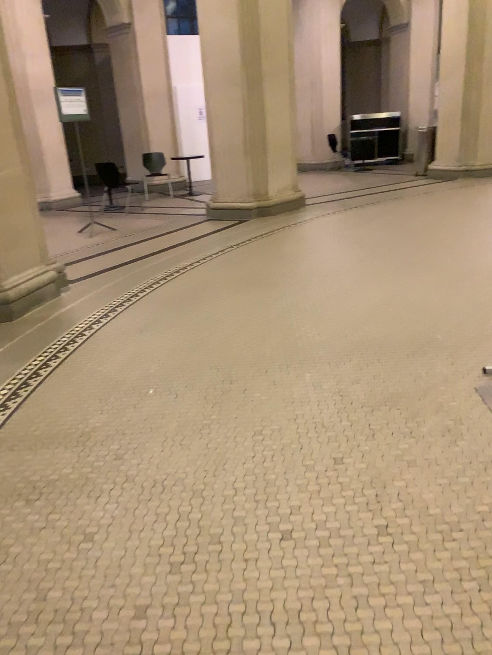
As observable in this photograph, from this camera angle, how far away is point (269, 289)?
439cm

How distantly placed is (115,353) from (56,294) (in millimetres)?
1554

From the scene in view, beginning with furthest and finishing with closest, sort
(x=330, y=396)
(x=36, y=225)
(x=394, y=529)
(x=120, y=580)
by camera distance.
(x=36, y=225), (x=330, y=396), (x=394, y=529), (x=120, y=580)

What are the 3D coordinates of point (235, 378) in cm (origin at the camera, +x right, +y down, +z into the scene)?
(-5, 32, 293)

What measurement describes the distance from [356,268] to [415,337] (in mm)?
1593

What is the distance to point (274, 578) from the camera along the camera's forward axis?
164 cm

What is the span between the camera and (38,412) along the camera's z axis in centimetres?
272

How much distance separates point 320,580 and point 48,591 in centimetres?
82

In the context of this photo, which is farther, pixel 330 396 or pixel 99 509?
pixel 330 396

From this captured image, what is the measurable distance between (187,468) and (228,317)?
5.76 ft

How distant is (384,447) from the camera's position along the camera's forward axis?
88.2 inches

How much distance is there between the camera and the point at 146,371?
10.2 feet

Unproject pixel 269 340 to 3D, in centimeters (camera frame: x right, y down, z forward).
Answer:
(15, 12, 339)

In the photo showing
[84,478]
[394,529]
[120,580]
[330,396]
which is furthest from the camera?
[330,396]

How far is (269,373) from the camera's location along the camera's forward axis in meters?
2.96

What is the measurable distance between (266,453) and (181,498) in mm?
421

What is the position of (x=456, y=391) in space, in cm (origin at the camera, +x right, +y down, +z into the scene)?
(103, 35, 264)

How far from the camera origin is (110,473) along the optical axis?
2189 millimetres

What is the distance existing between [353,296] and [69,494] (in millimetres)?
2618

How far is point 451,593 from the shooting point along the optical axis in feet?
5.08

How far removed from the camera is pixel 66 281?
4.96m

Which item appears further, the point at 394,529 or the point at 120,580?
the point at 394,529

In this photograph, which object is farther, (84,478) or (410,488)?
(84,478)
